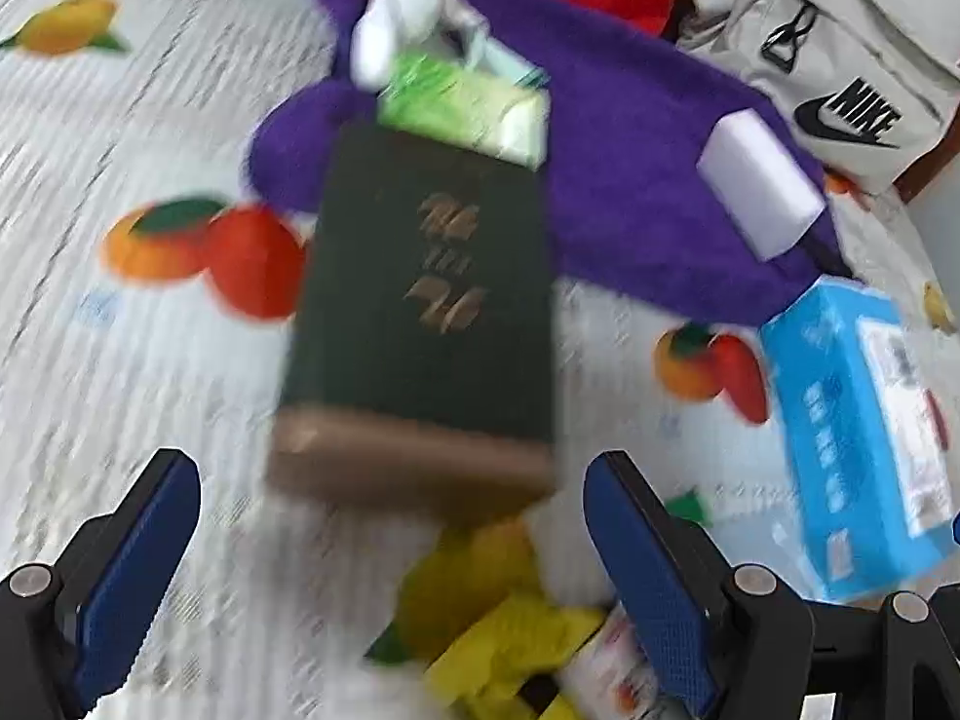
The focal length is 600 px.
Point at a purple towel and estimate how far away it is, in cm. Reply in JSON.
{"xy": [627, 170], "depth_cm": 32.6}
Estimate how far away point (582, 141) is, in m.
0.328
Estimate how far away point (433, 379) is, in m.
0.157
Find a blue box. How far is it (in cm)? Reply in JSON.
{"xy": [861, 434], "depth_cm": 20.9}
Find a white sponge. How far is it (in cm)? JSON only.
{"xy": [758, 185], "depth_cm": 30.1}
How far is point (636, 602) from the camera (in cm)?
8.4
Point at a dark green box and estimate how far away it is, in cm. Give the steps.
Pixel: (432, 326)
Endpoints: (297, 302), (553, 350)
Size in the image = √((553 - 297)² + (350 - 302)²) = 260 px
True size ≈ 7.5 cm
Distance = focal length · true size / size in the image = 600 · 7.5 / 260 = 17.3 cm
